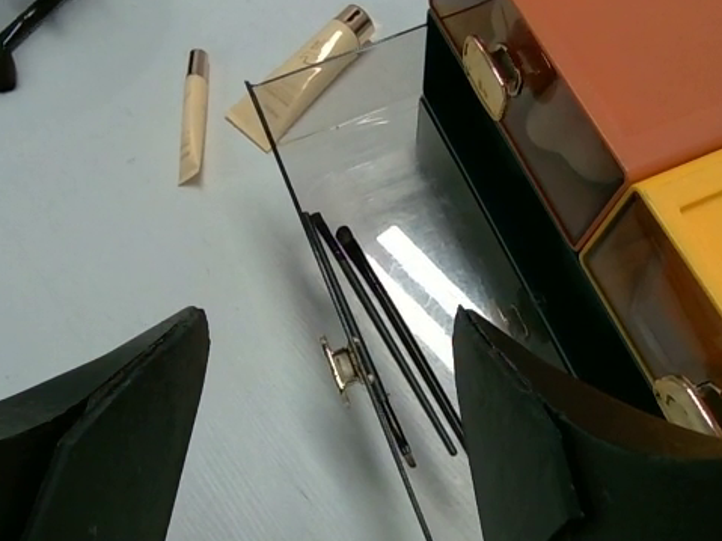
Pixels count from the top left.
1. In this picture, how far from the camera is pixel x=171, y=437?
Around 122 mm
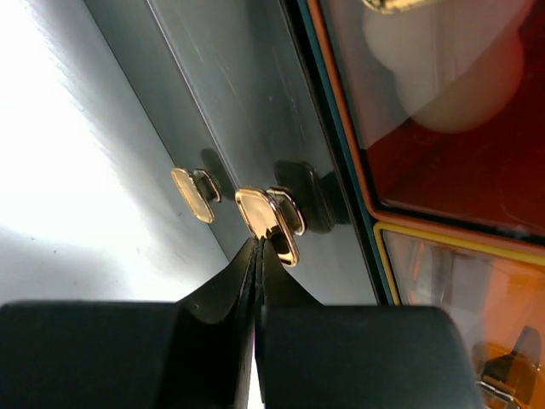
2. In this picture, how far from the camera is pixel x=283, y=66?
Around 103 mm
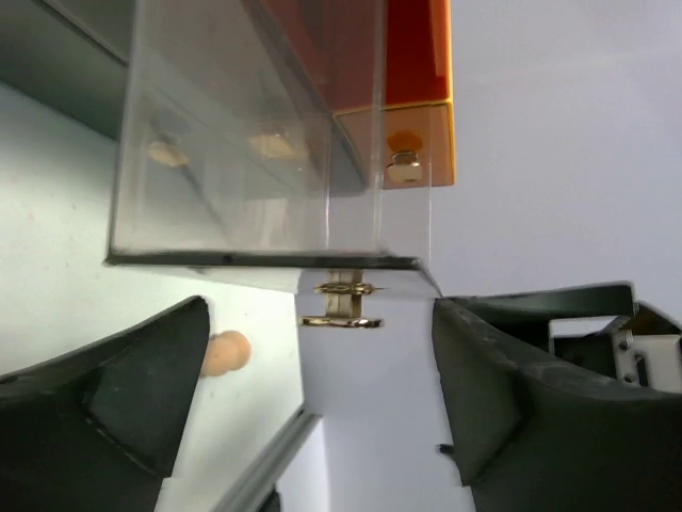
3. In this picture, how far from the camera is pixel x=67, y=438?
Around 72 mm
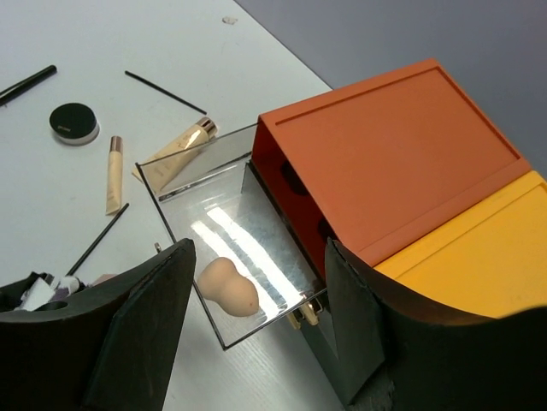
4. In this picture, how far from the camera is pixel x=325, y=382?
Around 434 mm
